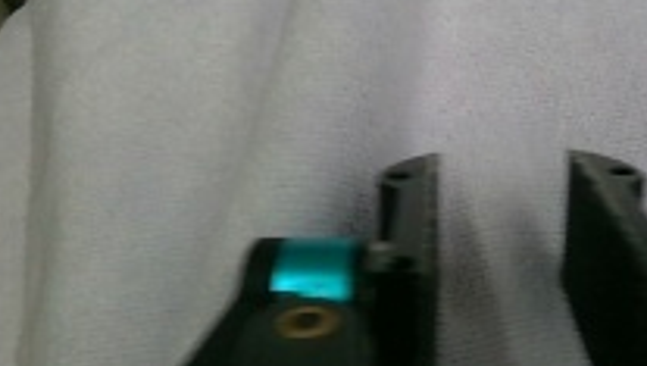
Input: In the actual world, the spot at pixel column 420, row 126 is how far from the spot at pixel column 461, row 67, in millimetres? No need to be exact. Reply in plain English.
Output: It's about 15 mm.
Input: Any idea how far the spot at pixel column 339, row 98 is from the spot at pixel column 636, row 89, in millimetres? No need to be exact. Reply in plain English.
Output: I'd say 58 mm.
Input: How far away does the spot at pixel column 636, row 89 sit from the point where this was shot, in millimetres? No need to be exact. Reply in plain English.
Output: About 123 mm.
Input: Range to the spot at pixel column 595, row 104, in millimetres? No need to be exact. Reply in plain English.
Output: The camera is 120 mm from the spot at pixel column 595, row 104.
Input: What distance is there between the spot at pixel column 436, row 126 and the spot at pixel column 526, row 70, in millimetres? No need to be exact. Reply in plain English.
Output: It's about 21 mm.
